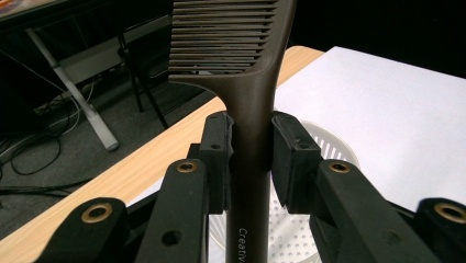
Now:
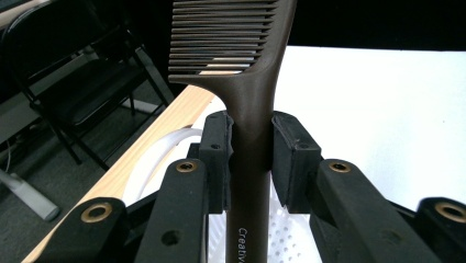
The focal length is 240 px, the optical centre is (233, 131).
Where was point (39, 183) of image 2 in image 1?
[107, 118]
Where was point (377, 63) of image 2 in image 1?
[453, 90]
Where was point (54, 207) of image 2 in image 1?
[115, 141]
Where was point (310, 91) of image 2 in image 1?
[372, 101]
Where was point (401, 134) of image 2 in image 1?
[450, 163]
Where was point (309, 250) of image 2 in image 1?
hidden
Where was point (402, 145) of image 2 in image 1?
[447, 173]
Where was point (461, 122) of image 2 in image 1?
out of view
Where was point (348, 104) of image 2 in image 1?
[406, 122]
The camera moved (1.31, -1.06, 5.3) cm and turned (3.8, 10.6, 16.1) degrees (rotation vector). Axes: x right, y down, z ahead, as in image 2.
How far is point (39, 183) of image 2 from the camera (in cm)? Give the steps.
In image 1: (107, 118)
Lens distortion: small
Corrected for the turn = (107, 118) rotated by (-3.8, -10.6, -16.1) degrees = (47, 180)
Shift in x = 47 - 39 = 8 px, too small to triangulate
Estimated depth ≈ 131.6 cm
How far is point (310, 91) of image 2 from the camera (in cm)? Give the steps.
In image 1: (372, 101)
Lens distortion: small
Corrected for the turn = (372, 101) rotated by (-3.8, -10.6, -16.1) degrees = (307, 90)
Shift in x = 307 - 310 = -3 px, too small to triangulate
Estimated depth ≈ 35.4 cm
